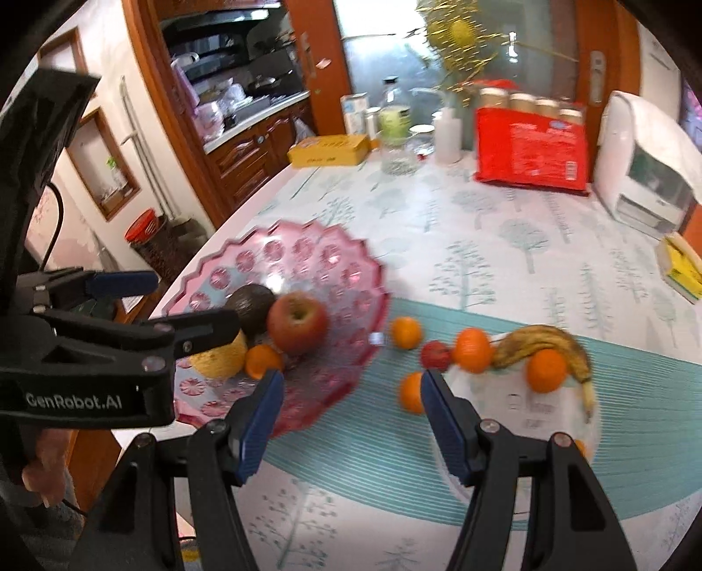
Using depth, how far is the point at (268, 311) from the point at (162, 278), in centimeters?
Roughly 131.5 cm.
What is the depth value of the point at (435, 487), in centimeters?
About 19.3 cm.
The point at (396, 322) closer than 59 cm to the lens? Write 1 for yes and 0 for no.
1
